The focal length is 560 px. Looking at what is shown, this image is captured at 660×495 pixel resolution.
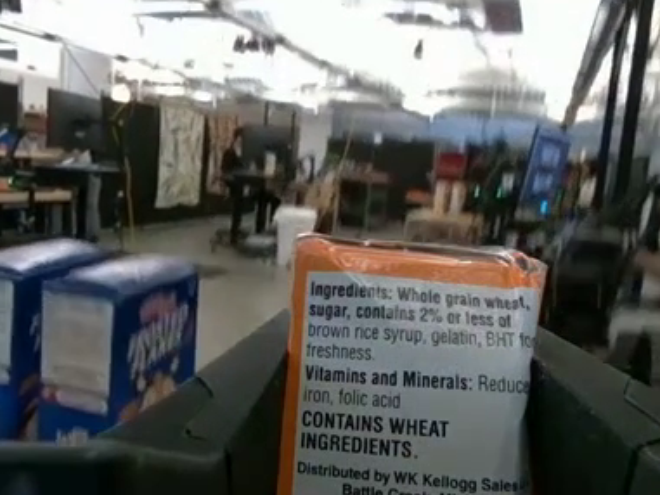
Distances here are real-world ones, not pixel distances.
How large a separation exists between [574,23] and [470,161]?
1567 mm

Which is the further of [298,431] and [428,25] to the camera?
[428,25]

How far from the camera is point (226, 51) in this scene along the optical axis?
19.029ft

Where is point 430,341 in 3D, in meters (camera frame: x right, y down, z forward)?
(0.015, 0.014, 0.082)

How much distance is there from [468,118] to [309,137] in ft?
5.600

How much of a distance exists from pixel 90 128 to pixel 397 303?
17.057 feet

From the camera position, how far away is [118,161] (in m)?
5.070

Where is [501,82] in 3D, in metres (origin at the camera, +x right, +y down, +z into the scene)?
(1.674, -1.611, 5.363)

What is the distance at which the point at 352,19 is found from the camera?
219.57 inches

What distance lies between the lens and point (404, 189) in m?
5.856

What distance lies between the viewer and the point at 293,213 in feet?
20.941

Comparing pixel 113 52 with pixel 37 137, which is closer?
pixel 37 137

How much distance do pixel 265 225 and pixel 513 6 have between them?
354.3 centimetres

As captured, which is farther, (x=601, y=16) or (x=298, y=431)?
(x=601, y=16)

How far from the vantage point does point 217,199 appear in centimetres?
655.7

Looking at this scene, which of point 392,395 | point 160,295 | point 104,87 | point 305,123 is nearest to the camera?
point 392,395

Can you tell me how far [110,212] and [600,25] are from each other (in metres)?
4.790

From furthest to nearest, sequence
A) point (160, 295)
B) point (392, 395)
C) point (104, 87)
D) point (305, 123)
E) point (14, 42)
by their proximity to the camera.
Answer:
point (305, 123) > point (104, 87) > point (14, 42) > point (160, 295) > point (392, 395)

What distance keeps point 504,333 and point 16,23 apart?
5985mm

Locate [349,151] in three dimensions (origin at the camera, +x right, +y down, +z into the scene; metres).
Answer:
(0.213, -1.033, 6.006)

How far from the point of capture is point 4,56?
4.901 metres

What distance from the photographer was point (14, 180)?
3962mm

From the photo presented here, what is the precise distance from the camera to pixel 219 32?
18.529 feet
